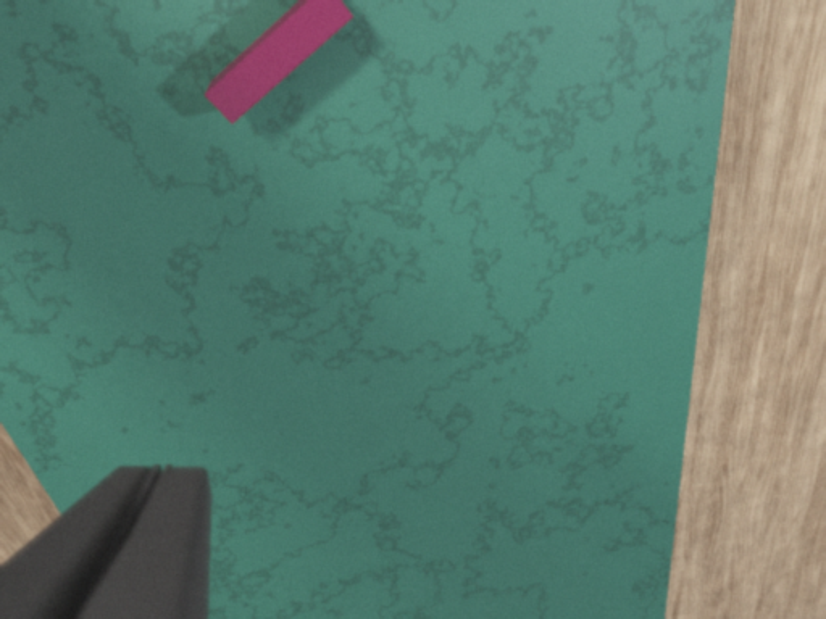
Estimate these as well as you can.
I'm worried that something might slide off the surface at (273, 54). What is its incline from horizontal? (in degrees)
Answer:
~0 degrees
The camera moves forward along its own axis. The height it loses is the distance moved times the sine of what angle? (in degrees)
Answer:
~58 degrees
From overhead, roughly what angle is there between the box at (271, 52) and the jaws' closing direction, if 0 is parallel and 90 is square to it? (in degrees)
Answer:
~38 degrees
